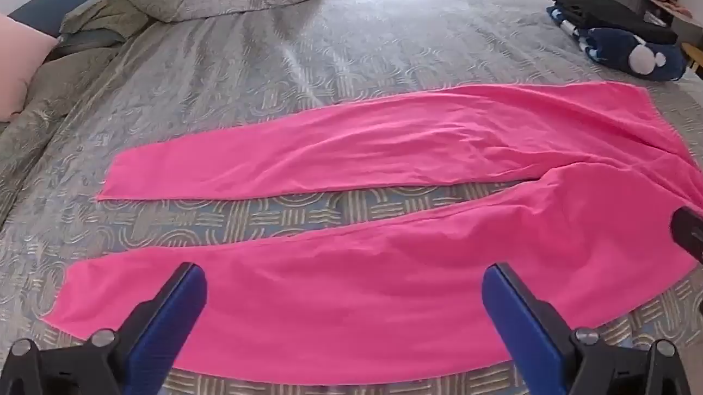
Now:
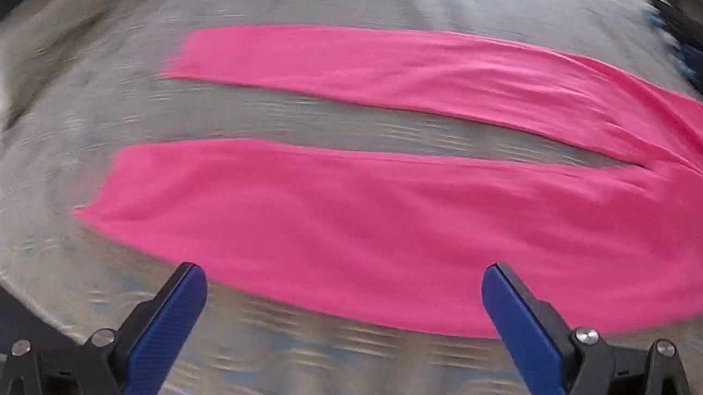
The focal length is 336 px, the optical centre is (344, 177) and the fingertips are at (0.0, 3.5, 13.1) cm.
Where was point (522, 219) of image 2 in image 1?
[390, 274]
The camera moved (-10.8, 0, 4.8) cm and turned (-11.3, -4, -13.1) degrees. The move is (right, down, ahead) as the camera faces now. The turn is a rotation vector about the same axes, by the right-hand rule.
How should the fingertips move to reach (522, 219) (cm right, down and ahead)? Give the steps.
Same point in image 1: (390, 274)
Lens distortion: too large to triangulate
Depth by eye ~ 24.5 cm
Right of the camera ~ 14.5 cm
Down from the camera ~ 3.5 cm
Offset = (right, down, depth) - fingertips = (14.5, 3.5, 24.5) - (0.0, 3.5, 13.1) = (14.5, 0.0, 11.4) cm
If I closed now, would that point be between the fingertips? no
